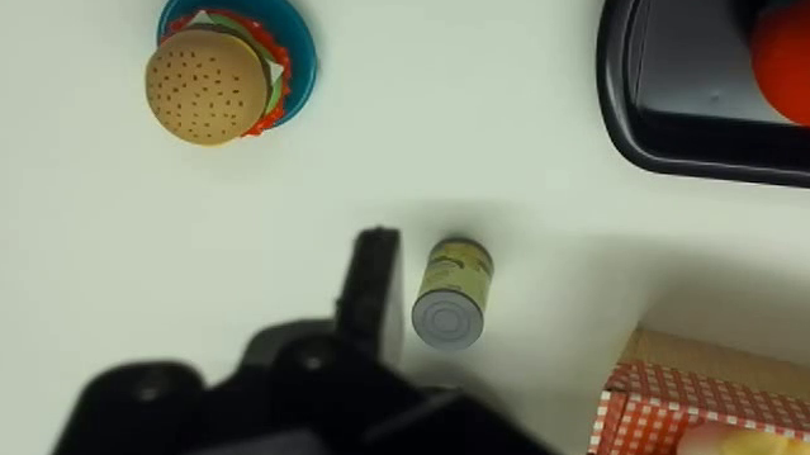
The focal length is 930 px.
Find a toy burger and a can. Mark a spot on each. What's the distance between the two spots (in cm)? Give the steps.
Toy burger: at (231, 70), depth ~ 50.6 cm
Can: at (450, 304), depth ~ 54.6 cm
Offset in the image plane ~ 17.9 cm
Depth offset = 54.6 - 50.6 = 4.0 cm
Distance = sqrt(offset in the image plane**2 + depth offset**2) = sqrt(17.9**2 + 4.0**2) = 18.3 cm
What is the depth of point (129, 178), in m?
0.613
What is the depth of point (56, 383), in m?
0.696
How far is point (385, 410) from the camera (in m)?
0.101
